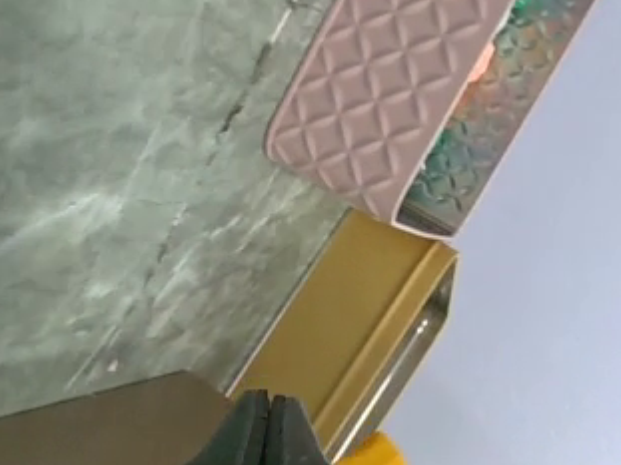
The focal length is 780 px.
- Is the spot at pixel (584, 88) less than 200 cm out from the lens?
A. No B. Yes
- B
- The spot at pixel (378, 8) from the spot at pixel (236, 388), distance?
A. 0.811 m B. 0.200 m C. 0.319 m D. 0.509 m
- B
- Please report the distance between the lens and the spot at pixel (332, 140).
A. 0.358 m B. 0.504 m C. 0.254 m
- C
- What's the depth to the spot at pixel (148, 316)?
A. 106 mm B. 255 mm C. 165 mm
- B
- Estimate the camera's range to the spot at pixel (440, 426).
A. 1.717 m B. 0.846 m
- B
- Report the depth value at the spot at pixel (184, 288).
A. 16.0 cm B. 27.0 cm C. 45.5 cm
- B
